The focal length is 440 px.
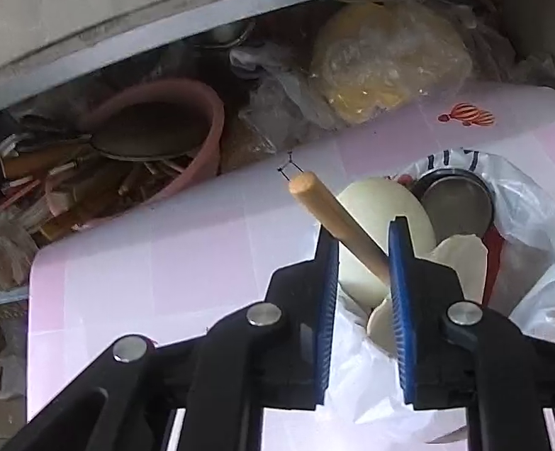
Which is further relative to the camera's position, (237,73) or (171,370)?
(237,73)

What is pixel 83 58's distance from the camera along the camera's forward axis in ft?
0.919

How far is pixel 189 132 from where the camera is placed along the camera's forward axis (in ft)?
1.838

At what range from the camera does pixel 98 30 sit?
226mm

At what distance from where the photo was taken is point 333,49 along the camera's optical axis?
17.92 inches

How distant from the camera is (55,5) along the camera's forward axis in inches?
8.19

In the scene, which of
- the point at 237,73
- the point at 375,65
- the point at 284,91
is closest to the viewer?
the point at 375,65

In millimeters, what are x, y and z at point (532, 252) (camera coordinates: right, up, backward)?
(108, -16, -165)

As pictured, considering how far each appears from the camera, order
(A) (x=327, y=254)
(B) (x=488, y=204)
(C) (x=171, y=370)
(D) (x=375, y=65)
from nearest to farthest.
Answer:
(C) (x=171, y=370), (A) (x=327, y=254), (B) (x=488, y=204), (D) (x=375, y=65)

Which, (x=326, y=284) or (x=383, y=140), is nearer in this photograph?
(x=326, y=284)

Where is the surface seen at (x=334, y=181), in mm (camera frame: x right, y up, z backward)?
(55, 41, -410)

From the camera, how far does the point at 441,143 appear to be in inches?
16.12

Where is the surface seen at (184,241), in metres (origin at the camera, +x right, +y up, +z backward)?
(-0.088, -0.017, -0.410)

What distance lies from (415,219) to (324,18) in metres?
0.478

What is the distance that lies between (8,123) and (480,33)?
85.2 cm

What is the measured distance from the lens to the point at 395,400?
0.156m

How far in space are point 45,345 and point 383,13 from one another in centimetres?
51.6

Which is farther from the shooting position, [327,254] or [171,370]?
[327,254]

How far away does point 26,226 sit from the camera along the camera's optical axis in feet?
1.940

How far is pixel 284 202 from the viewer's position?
1.342 feet

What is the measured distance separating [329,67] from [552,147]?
0.261 m

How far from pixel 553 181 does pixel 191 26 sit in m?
0.344

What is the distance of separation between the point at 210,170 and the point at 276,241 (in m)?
0.163
